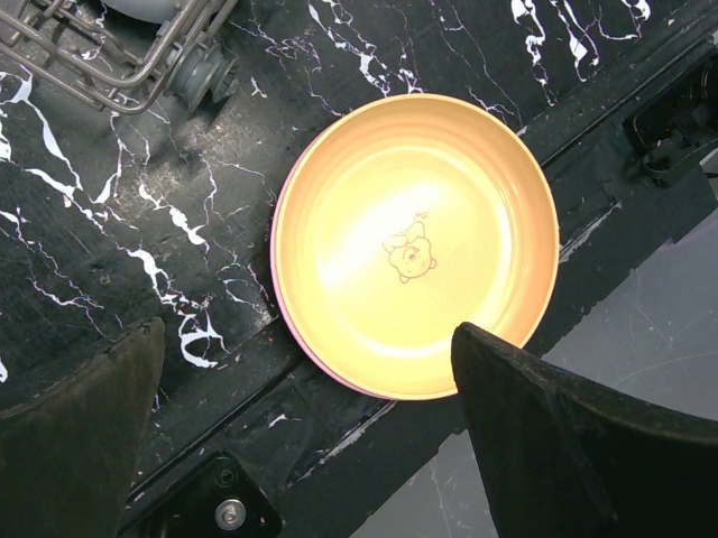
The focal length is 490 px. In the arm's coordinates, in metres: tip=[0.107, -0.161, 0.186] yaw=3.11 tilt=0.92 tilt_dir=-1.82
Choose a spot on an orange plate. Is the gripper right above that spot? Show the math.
Orange plate: at (415, 238)
Going straight down, the gripper lands at: (237, 302)
Offset right in the image ≈ 0.122 m
Offset up in the image ≈ 0.044 m
Image right, in the arm's axes = (cos(yaw), sin(yaw)) = (cos(3.11), sin(3.11)) = (-1.000, 0.032)
Image up, in the arm's axes = (-sin(yaw), cos(yaw)) = (-0.032, -1.000)
Move = offset right · image right + offset up · image up = 0.122 · (-1.000, 0.032) + 0.044 · (-0.032, -1.000) = (-0.123, -0.040) m
Goal = tip + move = (0.107, -0.161) + (-0.123, -0.040) = (-0.016, -0.201) m
Length of the move = √((-0.123)² + (-0.040)²) = 0.129 m
Lined up (within 0.02 m)? 0.129 ≥ 0.02, so no
